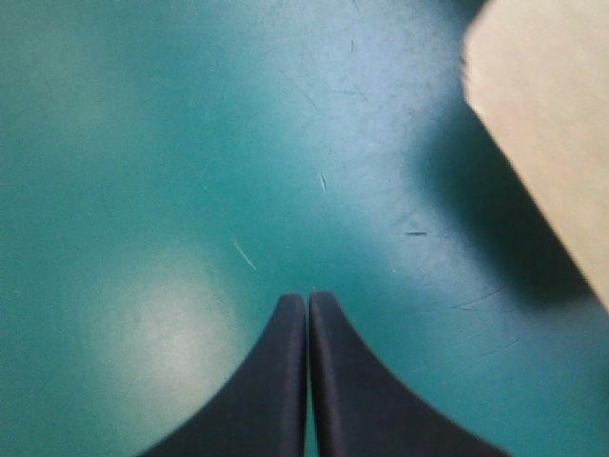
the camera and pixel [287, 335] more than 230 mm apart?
No
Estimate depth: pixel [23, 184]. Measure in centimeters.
25.9 cm
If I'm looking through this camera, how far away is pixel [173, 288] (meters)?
0.245 m
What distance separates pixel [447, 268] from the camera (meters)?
0.231 m
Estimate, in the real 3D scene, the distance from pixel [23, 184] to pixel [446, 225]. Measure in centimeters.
22.6 cm
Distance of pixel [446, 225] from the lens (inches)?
9.1 in
